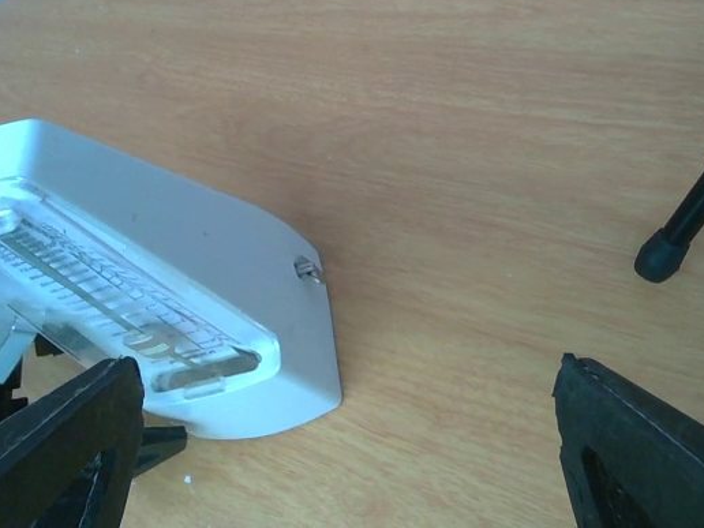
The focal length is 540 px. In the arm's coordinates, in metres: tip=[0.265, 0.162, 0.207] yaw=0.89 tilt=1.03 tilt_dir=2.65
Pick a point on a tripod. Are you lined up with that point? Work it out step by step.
Tripod: pixel (662, 255)
Spot straight below the gripper: (473, 475)
Offset right in the image ≈ 0.103 m
Offset up in the image ≈ 0.089 m
Image right, in the arm's axes = (cos(yaw), sin(yaw)) = (cos(0.89), sin(0.89)) = (0.629, 0.777)
Image up, in the arm's axes = (-sin(yaw), cos(yaw)) = (-0.777, 0.629)
Move = offset right * image right + offset up * image up = 0.103 * (0.629, 0.777) + 0.089 * (-0.777, 0.629) = (-0.004, 0.136) m
Goal = tip + move = (0.265, 0.162) + (-0.004, 0.136) = (0.261, 0.298) m
Distance to move = sqrt((-0.004)^2 + 0.136^2) = 0.136 m
Lined up (within 0.02 m)? 0.136 >= 0.02, so no
